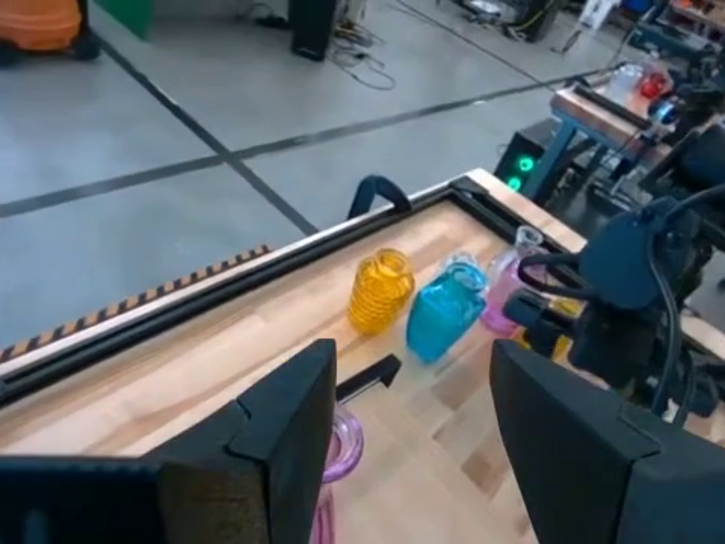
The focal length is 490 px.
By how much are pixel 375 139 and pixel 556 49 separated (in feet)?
13.559

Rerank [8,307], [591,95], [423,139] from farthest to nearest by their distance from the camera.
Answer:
[423,139]
[591,95]
[8,307]

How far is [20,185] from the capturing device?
1855mm

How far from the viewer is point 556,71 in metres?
5.296

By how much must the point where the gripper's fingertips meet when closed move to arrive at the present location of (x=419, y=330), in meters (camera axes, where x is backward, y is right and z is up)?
(-0.480, 0.056, -0.050)

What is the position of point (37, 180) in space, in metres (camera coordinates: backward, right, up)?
(-1.894, -1.244, 0.349)

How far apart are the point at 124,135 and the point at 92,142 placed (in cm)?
15.1

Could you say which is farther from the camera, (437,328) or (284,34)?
(284,34)

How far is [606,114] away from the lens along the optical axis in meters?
1.720

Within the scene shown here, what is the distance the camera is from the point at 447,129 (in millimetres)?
3407

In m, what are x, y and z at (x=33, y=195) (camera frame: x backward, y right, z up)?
(-1.836, -1.216, 0.283)

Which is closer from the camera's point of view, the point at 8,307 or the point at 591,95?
the point at 8,307

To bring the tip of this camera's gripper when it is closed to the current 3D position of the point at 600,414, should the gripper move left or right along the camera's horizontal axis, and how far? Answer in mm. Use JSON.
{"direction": "right", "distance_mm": 21}

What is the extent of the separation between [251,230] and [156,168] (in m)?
0.541

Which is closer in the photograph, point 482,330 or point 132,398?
point 132,398

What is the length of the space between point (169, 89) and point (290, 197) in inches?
41.21

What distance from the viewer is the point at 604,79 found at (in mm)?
1938

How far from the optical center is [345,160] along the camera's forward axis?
2.697 m

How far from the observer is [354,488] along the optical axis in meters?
0.320

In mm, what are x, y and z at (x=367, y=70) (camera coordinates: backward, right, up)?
(-3780, 45, 1555)

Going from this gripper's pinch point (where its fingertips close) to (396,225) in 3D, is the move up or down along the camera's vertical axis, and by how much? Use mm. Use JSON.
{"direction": "up", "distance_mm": 96}

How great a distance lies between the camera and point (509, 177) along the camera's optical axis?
94.78 inches

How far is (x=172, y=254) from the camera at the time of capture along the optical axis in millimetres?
1814

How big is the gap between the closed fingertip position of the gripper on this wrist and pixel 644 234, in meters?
0.281

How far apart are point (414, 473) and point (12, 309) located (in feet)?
5.105

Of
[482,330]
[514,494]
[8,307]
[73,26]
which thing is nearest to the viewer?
[514,494]

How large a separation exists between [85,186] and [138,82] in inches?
39.24
